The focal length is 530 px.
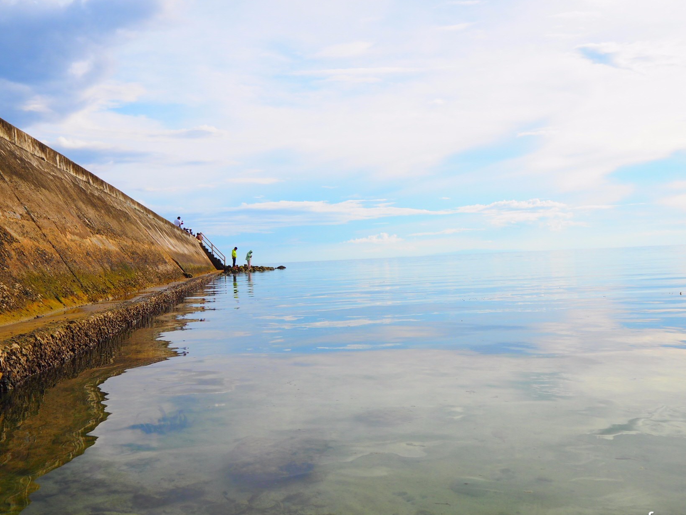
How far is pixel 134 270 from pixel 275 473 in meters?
12.5

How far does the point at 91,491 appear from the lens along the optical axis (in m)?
2.98

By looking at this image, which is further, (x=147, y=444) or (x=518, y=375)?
(x=518, y=375)

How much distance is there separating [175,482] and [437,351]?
15.1ft

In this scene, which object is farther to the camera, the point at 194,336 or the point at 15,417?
the point at 194,336

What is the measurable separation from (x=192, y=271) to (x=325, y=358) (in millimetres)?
21863

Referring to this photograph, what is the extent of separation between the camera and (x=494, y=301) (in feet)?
46.5

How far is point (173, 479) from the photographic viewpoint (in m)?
3.13

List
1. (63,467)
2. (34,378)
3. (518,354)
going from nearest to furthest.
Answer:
(63,467) → (34,378) → (518,354)

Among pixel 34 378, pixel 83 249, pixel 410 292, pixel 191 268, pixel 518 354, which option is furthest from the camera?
pixel 191 268

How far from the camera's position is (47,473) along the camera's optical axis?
3.20 meters

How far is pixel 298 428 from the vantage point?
403 centimetres

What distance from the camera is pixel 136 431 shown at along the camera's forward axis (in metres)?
3.99

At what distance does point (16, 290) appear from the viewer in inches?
270

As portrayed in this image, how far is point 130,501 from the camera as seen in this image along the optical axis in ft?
9.42

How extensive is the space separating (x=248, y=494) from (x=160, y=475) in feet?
2.03

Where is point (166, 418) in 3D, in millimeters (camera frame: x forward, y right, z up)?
(4334, -1419, -1285)

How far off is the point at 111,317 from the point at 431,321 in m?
5.75

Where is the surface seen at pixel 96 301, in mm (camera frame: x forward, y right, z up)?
(9628, -4441, -780)

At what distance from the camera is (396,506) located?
2.81m

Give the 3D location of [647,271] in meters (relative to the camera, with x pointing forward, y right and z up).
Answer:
(26.68, 15.17, -0.67)

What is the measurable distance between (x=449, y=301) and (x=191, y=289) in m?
8.94

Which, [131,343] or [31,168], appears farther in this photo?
[31,168]
